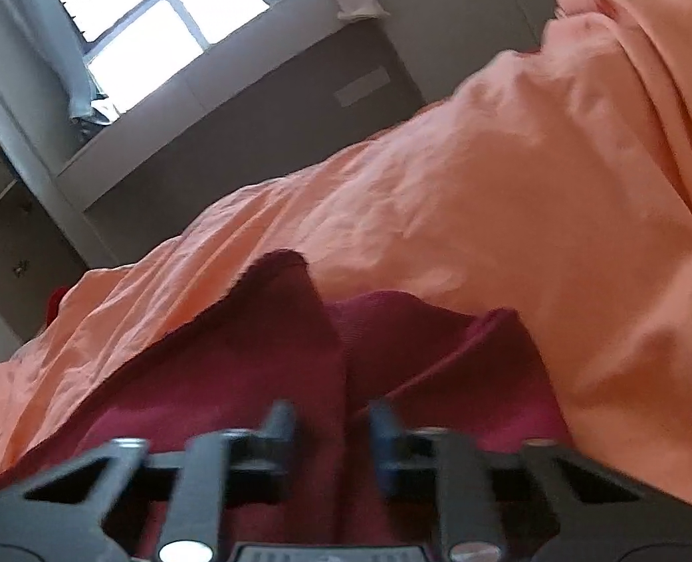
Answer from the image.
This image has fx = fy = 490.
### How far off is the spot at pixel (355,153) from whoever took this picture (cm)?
56.6 cm

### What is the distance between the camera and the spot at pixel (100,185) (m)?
1.772 m

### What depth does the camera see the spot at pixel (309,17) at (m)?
1.499 m

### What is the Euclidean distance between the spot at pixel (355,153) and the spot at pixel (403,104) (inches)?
67.2 in

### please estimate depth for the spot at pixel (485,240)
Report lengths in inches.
8.8 in

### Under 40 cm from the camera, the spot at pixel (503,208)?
yes

